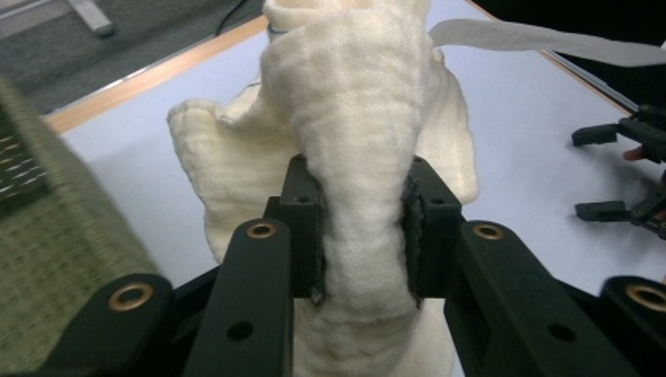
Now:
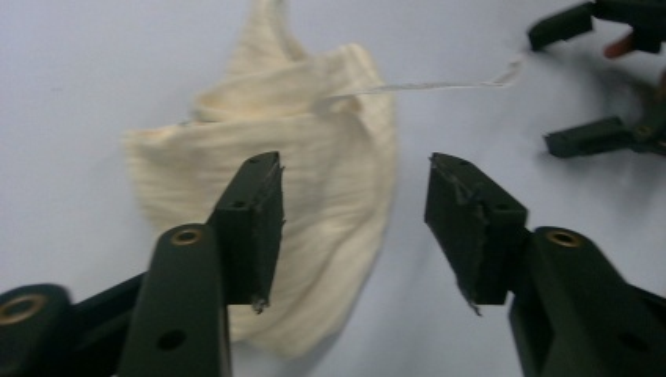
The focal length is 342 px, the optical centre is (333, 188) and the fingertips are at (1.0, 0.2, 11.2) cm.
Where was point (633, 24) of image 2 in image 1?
[643, 143]
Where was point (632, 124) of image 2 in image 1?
[632, 206]
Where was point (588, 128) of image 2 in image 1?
[603, 204]
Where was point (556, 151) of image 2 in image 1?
[582, 215]
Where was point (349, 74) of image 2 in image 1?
[445, 145]
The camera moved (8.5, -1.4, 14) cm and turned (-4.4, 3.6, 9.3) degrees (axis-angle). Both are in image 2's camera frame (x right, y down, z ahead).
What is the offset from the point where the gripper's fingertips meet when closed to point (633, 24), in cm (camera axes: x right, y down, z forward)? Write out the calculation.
Match in image 1: (643, 143)
Lens distortion: small
With the camera's turn undone = (643, 143) rotated by (4.4, -3.6, -9.3) degrees = (598, 73)
Disparity in y = 73 - 24 = 49 px
Pixels from centre = 73 - 188 = -115 px
Depth = (focal length * move down - pixels from centre * move ahead) / disparity = (342 * (-1.4) - (-115) * 14) / 49 = (-478.8 - (-1610)) / 49 = 1131.2 / 49 = 23.1 cm
Right of the camera: about 20.5 cm
Down from the camera: about -11.2 cm
Offset = (right, down, depth) - fingertips = (20.5, -11.2, 23.1) - (1.0, 0.2, 11.2) = (19.5, -11.4, 11.9) cm
Between the fingers? no
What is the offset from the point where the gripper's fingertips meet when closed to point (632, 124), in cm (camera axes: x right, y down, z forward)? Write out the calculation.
Match in image 1: (632, 206)
Lens distortion: small
With the camera's turn undone = (632, 206) rotated by (4.4, -3.6, -9.3) degrees = (594, 135)
Disparity in x = 594 - 632 = -38 px
Pixels from centre = 594 - 333 = 261 px
Depth = (focal length * move right - pixels from centre * move ahead) / disparity = (342 * 8.5 - 261 * 14) / (-38) = (2907 - 3654) / (-38) = -747 / (-38) = 19.7 cm
Right of the camera: about 17.4 cm
Down from the camera: about -3.7 cm
Offset = (right, down, depth) - fingertips = (17.4, -3.7, 19.7) - (1.0, 0.2, 11.2) = (16.4, -3.9, 8.5) cm
Between the fingers? no
